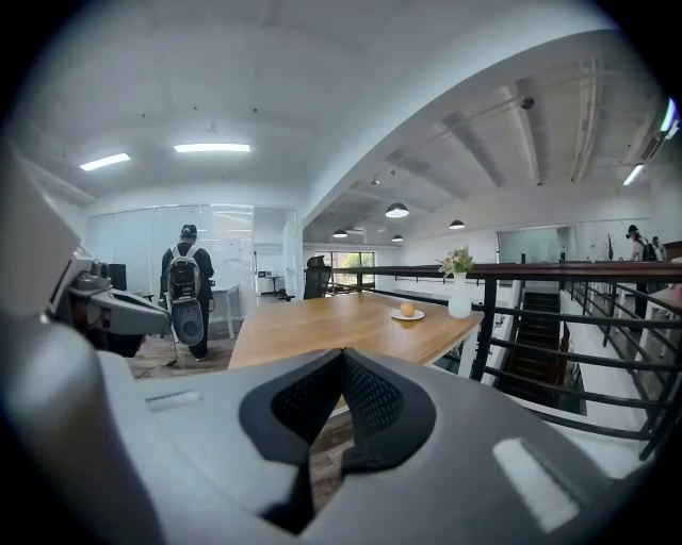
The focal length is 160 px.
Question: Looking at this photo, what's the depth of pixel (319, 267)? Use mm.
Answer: 2090

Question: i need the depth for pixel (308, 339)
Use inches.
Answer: 21.6

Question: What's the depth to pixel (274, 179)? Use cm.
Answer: 323.0

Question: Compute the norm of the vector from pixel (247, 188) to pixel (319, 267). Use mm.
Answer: 2661

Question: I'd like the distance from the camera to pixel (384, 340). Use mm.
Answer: 511

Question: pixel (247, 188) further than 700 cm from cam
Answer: No

